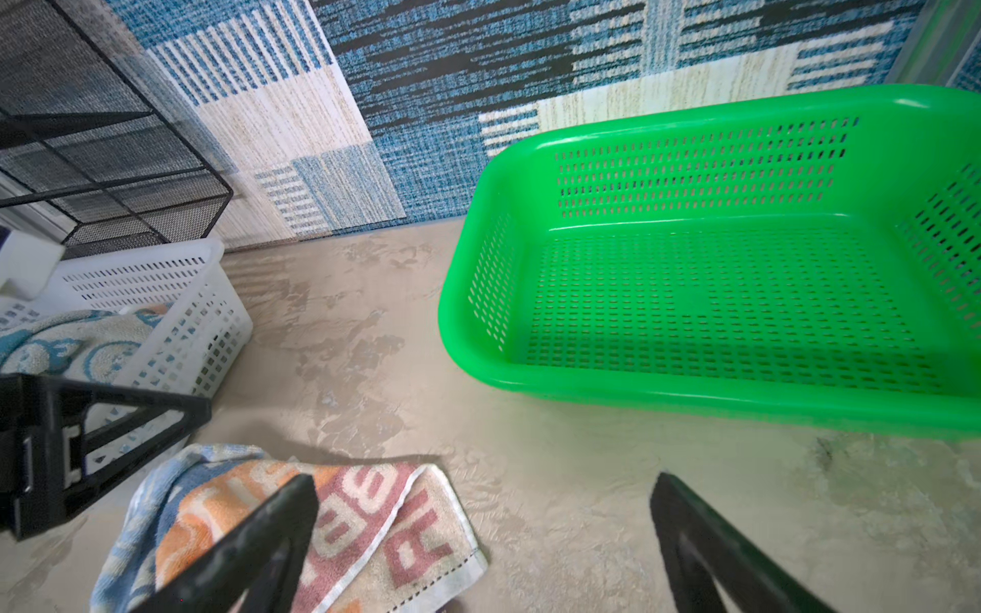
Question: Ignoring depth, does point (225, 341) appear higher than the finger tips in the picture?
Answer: Yes.

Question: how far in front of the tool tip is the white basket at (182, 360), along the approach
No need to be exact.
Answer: Approximately 8 in.

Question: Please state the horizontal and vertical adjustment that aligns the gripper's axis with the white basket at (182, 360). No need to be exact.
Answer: The gripper should go 11 in to the left and 4 in down.

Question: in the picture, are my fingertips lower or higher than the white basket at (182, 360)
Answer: The fingertips are lower in the picture.

